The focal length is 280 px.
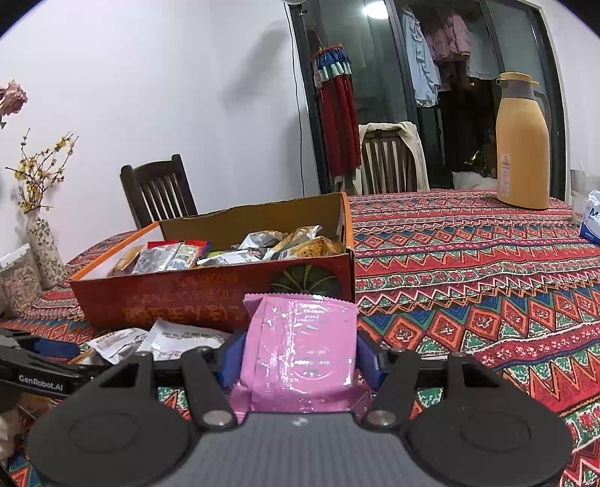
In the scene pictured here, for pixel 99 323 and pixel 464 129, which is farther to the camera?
pixel 464 129

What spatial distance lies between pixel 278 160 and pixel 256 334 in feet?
6.399

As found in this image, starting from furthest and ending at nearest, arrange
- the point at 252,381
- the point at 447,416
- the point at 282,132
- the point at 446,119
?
the point at 446,119, the point at 282,132, the point at 252,381, the point at 447,416

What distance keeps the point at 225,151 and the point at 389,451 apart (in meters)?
2.024

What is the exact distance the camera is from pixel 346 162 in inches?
58.24

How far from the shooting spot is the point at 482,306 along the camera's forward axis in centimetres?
21.7

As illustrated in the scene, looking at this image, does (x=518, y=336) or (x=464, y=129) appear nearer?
(x=518, y=336)

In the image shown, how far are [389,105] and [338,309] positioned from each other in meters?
2.133

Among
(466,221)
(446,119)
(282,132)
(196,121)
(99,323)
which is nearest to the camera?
(99,323)

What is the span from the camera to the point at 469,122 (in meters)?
2.793

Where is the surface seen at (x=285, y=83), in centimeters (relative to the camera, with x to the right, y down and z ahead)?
(-11.0, -131.7, 164.7)

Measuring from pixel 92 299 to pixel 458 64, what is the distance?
136.72 inches

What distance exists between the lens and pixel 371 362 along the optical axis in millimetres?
100

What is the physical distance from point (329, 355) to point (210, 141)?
70.09 inches

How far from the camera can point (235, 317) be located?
235 mm

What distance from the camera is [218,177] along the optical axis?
1675 mm

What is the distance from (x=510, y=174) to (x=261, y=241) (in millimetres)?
546

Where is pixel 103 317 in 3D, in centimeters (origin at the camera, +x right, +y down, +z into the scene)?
(-23.4, 5.5, 26.7)

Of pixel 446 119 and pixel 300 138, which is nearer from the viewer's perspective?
pixel 300 138

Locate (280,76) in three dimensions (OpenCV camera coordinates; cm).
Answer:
(-14.5, -137.0, 162.2)

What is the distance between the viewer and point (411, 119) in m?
1.715

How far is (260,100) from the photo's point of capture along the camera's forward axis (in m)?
1.703

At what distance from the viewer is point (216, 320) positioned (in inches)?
9.46
